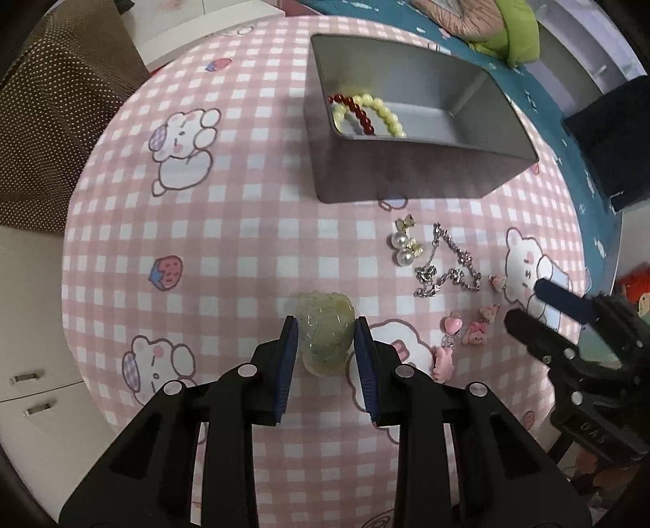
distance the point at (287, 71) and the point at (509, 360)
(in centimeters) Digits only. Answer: 31.8
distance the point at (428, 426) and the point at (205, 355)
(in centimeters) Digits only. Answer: 12.9
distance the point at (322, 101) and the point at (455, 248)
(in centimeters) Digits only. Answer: 13.2
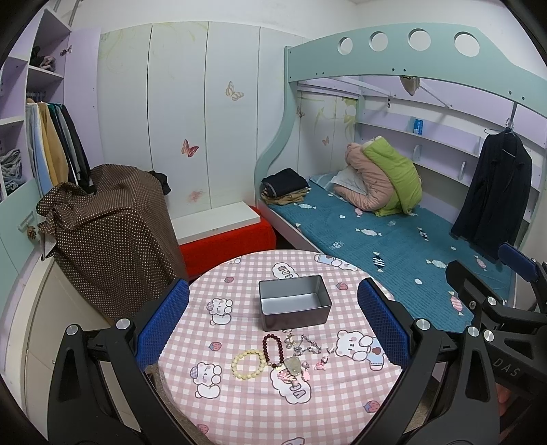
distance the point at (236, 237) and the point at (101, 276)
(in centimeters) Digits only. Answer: 89.7
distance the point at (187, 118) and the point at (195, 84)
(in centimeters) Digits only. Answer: 25.1
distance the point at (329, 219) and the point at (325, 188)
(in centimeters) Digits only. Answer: 52.9
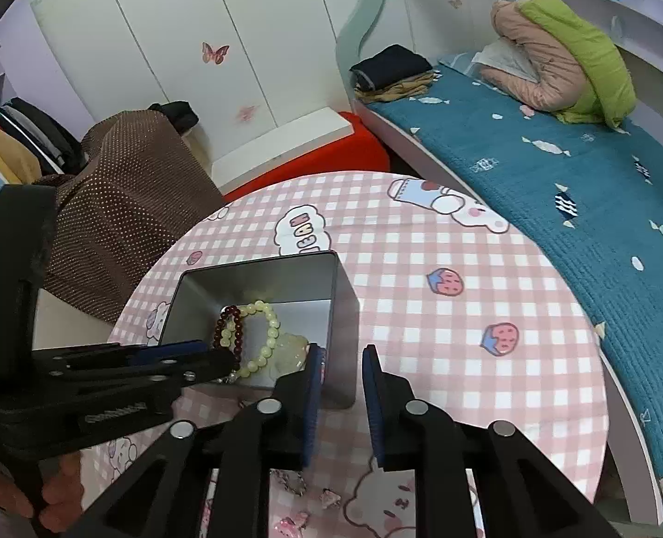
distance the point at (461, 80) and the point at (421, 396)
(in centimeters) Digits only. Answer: 140.6
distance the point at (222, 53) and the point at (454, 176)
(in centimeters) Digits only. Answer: 106.9
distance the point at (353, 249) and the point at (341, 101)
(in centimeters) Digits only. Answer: 127.6
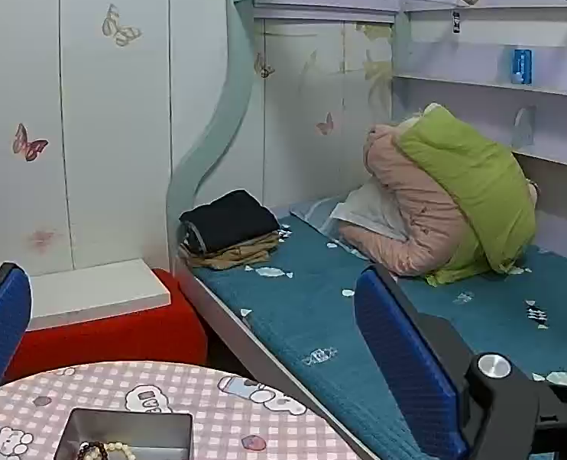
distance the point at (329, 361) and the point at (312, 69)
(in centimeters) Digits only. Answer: 124.7
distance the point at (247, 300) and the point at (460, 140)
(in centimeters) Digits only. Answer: 89.2
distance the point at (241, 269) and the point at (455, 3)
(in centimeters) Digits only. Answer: 138.5
